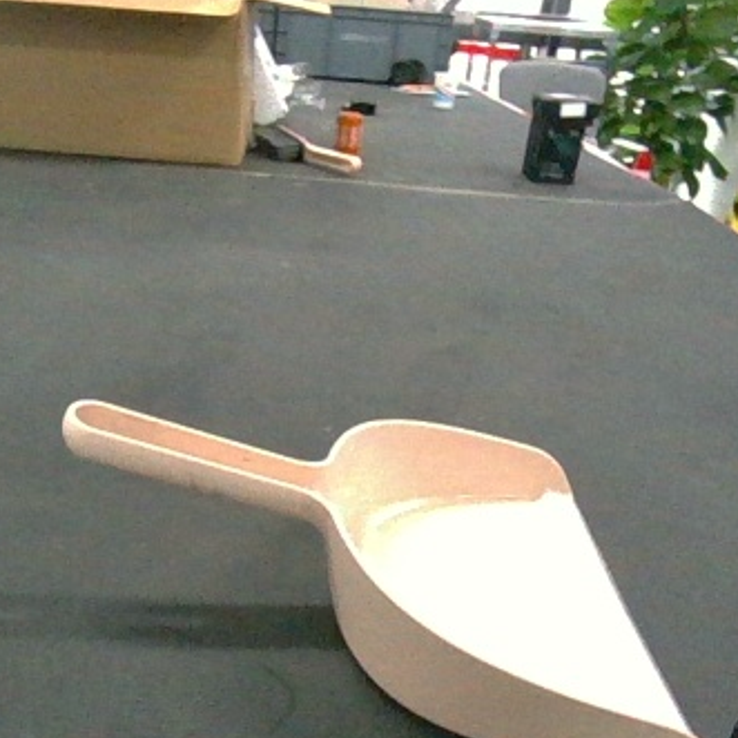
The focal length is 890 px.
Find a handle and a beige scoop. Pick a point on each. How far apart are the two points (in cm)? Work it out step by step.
Handle: at (108, 433), depth: about 39.1 cm
Beige scoop: at (478, 607), depth: about 44.9 cm
Offset across the image: about 19.4 cm
Depth offset = 44.9 - 39.1 = 5.8 cm
Total distance = sqrt(offset across the image^2 + depth offset^2) = sqrt(19.4^2 + 5.8^2) = 20.2 cm
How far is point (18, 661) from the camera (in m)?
0.407
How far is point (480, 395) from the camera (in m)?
0.723
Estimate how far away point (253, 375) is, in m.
0.733
